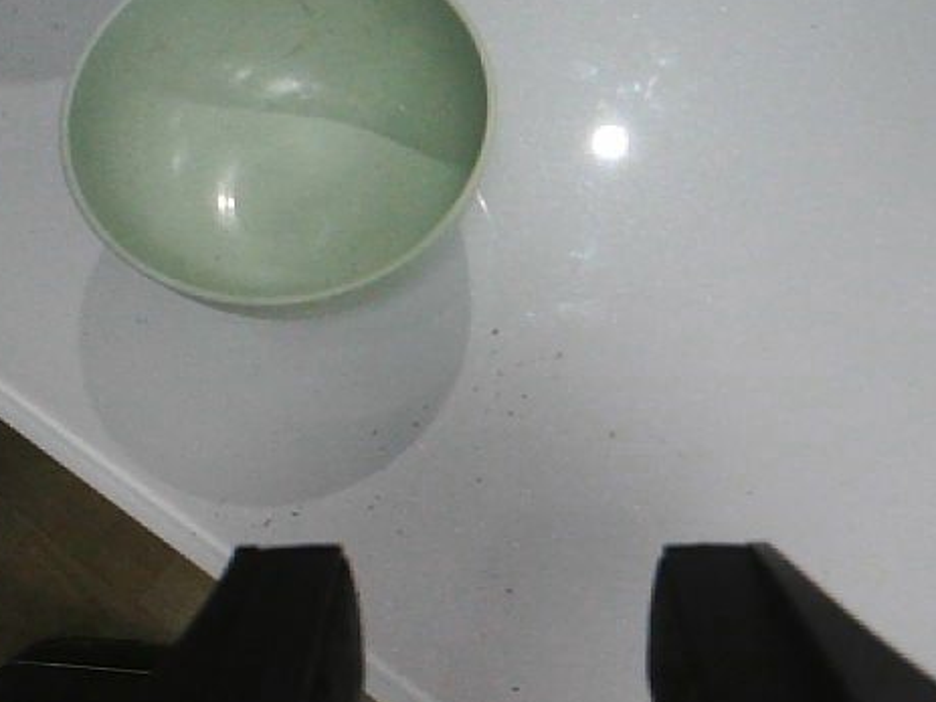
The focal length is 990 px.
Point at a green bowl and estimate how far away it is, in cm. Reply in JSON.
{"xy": [277, 112], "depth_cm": 36.2}
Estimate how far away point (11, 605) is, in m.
1.068
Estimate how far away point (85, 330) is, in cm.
35.0
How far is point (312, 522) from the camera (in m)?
0.328
